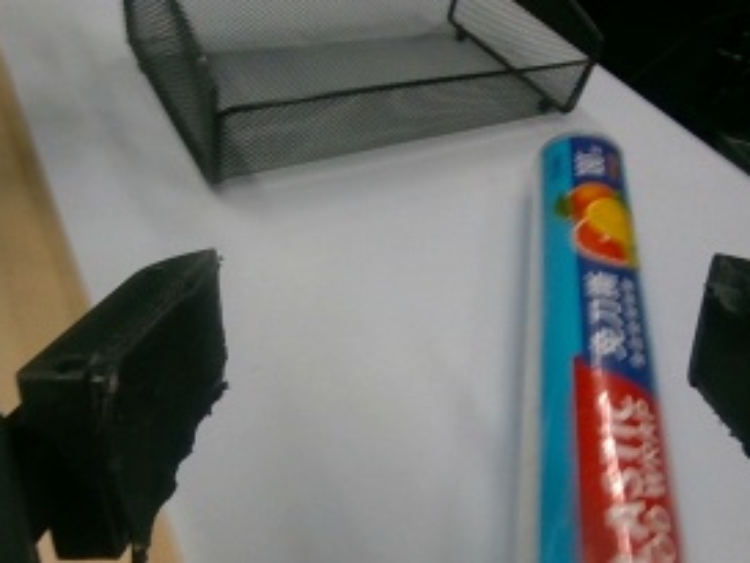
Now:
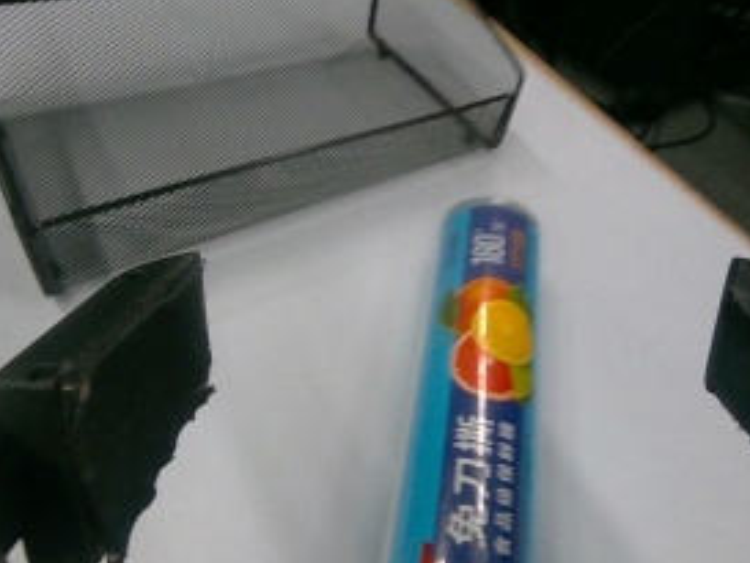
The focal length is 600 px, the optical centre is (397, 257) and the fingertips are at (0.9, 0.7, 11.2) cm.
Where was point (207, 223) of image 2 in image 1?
[327, 140]
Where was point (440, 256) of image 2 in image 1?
[544, 174]
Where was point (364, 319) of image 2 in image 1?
[472, 231]
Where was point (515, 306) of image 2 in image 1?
[619, 204]
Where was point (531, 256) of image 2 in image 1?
[624, 179]
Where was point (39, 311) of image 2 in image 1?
[200, 200]
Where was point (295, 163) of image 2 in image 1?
[397, 95]
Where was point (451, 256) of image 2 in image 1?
[557, 171]
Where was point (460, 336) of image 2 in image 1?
[577, 222]
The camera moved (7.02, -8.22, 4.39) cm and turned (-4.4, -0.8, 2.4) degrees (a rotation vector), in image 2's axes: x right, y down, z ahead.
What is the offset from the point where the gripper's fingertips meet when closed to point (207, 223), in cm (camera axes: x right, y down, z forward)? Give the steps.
In image 1: (327, 140)
Lens distortion: small
Corrected for the turn = (327, 140) rotated by (4.4, 0.8, -2.4) degrees = (328, 95)
Shift in y = 95 − 223 = -128 px
Pixels from centre = 95 − 257 = -162 px
Depth = (focal length × move down − pixels from centre × move ahead) ÷ shift = (600 × (-8.22) − (-162) × 4.39) ÷ (-128) = (-4932 − (-711.18)) ÷ (-128) = -4220.82 ÷ (-128) = 33.0 cm
Right of the camera = (x − centre x) × depth ÷ focal length = (207 − 397) × 33.0 ÷ 600 = -10.4 cm
Down from the camera = (y − centre y) × depth ÷ focal length = (223 − 257) × 33.0 ÷ 600 = -1.9 cm
From the fingertips = (right, down, depth) − fingertips = (-10.4, -1.9, 33.0) − (0.9, 0.7, 11.2) = (-11.3, -2.6, 21.8) cm
Would closing now pinch that exact spot? no
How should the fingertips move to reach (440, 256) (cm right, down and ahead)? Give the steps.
In image 1: (544, 174)
Lens distortion: small
Corrected for the turn = (544, 174) rotated by (4.4, 0.8, -2.4) degrees = (550, 120)
Shift in y = 120 − 256 = -136 px
Pixels from centre = 120 − 257 = -137 px
Depth = (focal length × move down − pixels from centre × move ahead) ÷ shift = (600 × (-8.22) − (-137) × 4.39) ÷ (-136) = (-4932 − (-601.43)) ÷ (-136) = -4330.57 ÷ (-136) = 31.8 cm
Right of the camera = (x − centre x) × depth ÷ focal length = (440 − 397) × 31.8 ÷ 600 = 2.3 cm
Down from the camera = (y − centre y) × depth ÷ focal length = (256 − 257) × 31.8 ÷ 600 = -0.1 cm
From the fingertips = (right, down, depth) − fingertips = (2.3, -0.1, 31.8) − (0.9, 0.7, 11.2) = (1.4, -0.8, 20.6) cm
Would closing now pinch that exact spot? no
